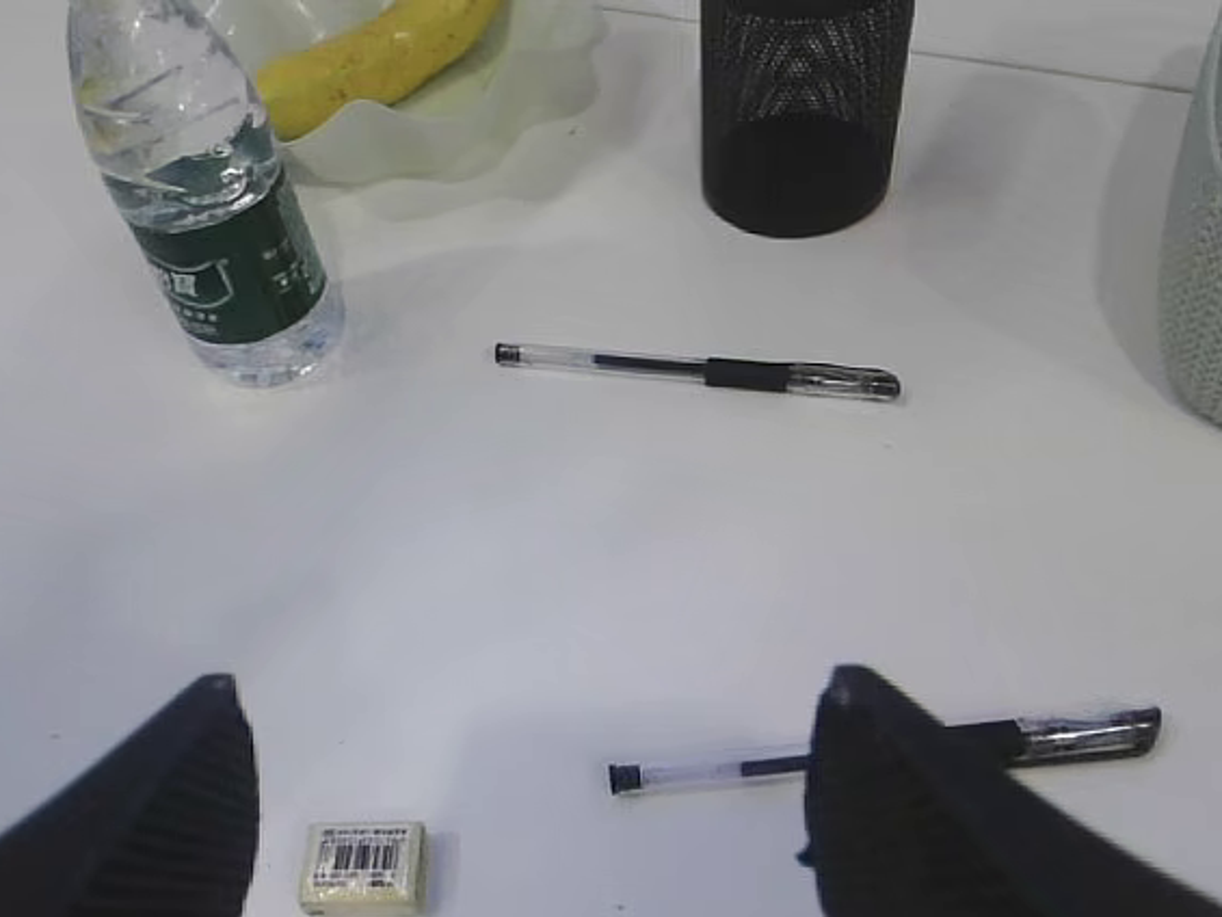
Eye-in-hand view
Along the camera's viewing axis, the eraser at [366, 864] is 29 cm out.
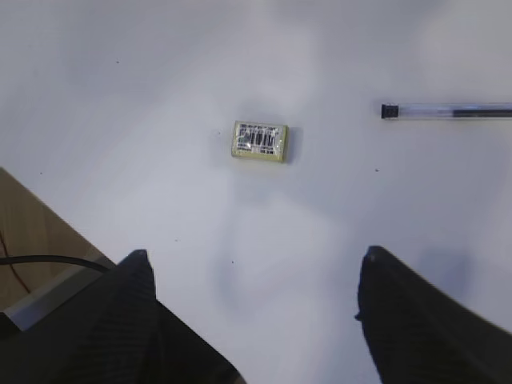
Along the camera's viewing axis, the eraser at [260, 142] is 23 cm out.
